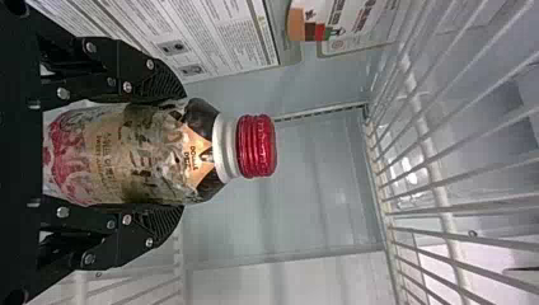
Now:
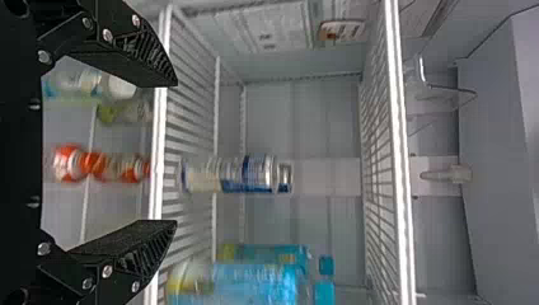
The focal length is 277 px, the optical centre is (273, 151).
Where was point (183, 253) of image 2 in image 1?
out of view
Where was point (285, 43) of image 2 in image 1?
[223, 61]
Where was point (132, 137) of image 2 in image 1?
out of view
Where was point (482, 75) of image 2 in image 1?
out of view
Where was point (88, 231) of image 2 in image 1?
out of view
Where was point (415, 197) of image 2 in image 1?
out of view
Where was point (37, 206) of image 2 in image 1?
on the gripper
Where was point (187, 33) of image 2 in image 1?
out of view
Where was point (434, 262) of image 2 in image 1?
out of view
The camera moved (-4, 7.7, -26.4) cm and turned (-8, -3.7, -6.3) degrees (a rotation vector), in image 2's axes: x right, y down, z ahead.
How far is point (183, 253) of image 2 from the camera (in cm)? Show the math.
Match in image 1: out of view, so can't triangulate
Depth by eye ≈ 38.8 cm
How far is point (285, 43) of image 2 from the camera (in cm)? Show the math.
Match in image 1: (223, 61)
Lens distortion: small
Corrected for the turn = (223, 61) rotated by (8, 3.7, 6.3) degrees = (252, 13)
Shift in x = 252 - 285 = -33 px
Pixels from centre = 252 - 273 = -21 px
Depth = (focal length * move right - pixels from centre * move ahead) / shift = (277 * (-4) - (-21) * (-26.4)) / (-33) = (-1108 - 554.4) / (-33) = -1662.4 / (-33) = 50.4 cm
